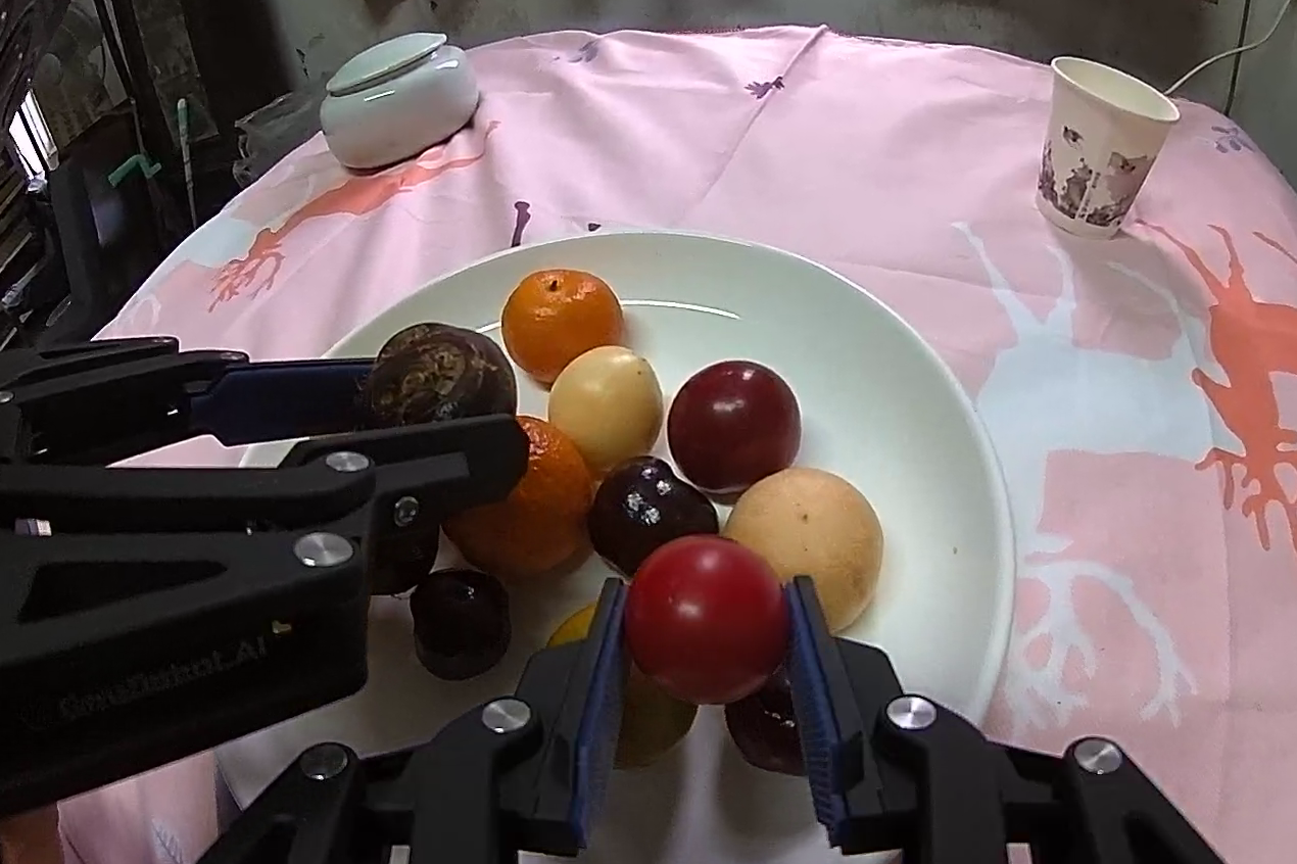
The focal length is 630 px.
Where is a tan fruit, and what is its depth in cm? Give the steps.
Location: (801, 519)
Edges: (757, 482), (875, 588)
Span in the image = sqrt((875 - 757)^2 + (588 - 482)^2) = 159 px
Real span: about 4.1 cm
Distance = focal length * real span / span in the image = 630 * 4.1 / 159 = 16.2 cm
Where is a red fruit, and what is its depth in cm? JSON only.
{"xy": [705, 620], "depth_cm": 9.8}
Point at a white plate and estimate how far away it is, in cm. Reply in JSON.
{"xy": [710, 860], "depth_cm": 12.5}
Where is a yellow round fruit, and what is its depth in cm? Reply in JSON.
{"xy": [608, 394], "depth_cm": 18.5}
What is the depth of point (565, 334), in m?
0.212
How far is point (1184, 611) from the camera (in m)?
0.151
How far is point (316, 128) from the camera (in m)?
0.851
